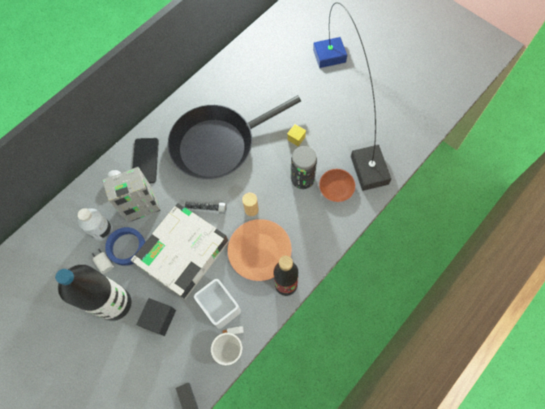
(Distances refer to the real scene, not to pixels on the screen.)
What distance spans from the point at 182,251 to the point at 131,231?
0.164m

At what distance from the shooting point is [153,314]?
121.5 centimetres

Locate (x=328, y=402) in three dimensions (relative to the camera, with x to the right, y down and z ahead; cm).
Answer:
(20.9, 74.2, 184.5)

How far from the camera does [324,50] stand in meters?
1.512

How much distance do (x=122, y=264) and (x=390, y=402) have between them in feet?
2.449

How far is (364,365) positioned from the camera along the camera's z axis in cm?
188.8

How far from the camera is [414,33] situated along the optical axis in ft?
5.173

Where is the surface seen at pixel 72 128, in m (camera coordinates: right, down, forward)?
(-0.522, -0.198, 1.313)

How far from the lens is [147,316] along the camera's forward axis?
3.982 ft

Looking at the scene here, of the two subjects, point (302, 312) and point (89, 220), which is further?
point (302, 312)

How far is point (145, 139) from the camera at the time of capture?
145.3 centimetres

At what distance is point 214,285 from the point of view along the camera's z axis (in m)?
1.251

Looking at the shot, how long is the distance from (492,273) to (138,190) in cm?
83.7

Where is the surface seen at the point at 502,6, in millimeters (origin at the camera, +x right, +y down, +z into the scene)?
(717, -616, 1508)

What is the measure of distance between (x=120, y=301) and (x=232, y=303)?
0.273 metres

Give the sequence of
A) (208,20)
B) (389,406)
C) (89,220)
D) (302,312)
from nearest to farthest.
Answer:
(389,406) → (89,220) → (208,20) → (302,312)

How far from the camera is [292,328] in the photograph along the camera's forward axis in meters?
1.949

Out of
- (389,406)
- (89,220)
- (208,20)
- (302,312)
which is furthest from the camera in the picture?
(302,312)

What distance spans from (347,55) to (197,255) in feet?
2.500

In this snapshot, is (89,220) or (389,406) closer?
(389,406)

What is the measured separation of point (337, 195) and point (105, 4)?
1.884 m

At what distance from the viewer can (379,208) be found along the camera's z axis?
136.1cm
